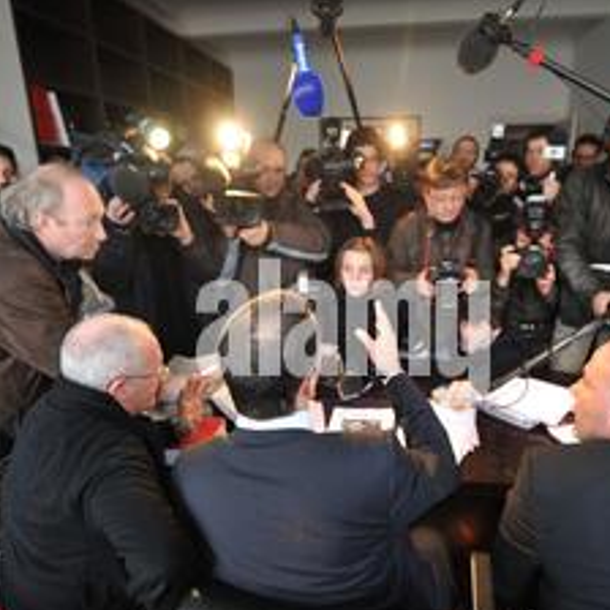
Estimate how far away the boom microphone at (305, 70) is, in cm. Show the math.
Opposite edges: (300, 25), (300, 115)
Actual span across the line of sight ≈ 34.2 cm
Span in pixels = 115 - 25 = 90 px
Focal length ≈ 540 px
Depth = focal length * actual span / span in pixels = 540 * 34.2 / 90 = 205.2 cm
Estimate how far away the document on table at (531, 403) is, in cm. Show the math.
Opposite edges: (483, 394), (565, 419)
Actual span across the line of sight ≈ 26.2 cm
Span in pixels = sqrt((565 - 483)^2 + (419 - 394)^2) = 86 px
Depth = focal length * actual span / span in pixels = 540 * 26.2 / 86 = 164.5 cm
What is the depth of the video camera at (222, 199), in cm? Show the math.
Opposite edges: (189, 182), (264, 218)
Actual span across the line of sight ≈ 33.4 cm
Span in pixels = sqrt((264 - 189)^2 + (218 - 182)^2) = 83 px
Depth = focal length * actual span / span in pixels = 540 * 33.4 / 83 = 217.3 cm
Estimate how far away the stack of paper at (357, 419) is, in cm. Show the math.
Opposite edges: (328, 419), (396, 421)
Actual span across the line of sight ≈ 19.6 cm
Span in pixels = sqrt((396 - 328)^2 + (421 - 419)^2) = 68 px
Depth = focal length * actual span / span in pixels = 540 * 19.6 / 68 = 155.6 cm
